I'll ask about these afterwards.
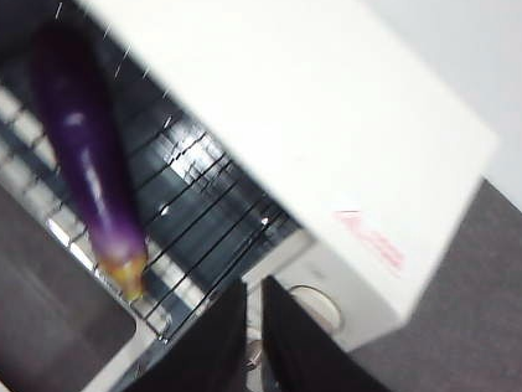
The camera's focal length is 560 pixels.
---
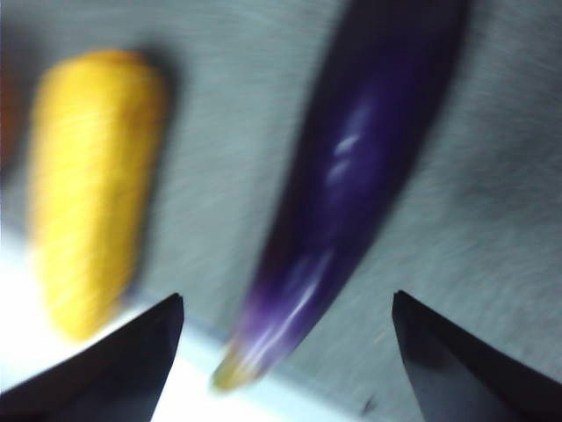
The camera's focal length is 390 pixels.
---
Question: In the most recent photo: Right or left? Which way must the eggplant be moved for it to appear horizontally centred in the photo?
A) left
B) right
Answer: A

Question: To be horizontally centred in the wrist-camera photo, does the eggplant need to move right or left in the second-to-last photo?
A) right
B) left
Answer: A

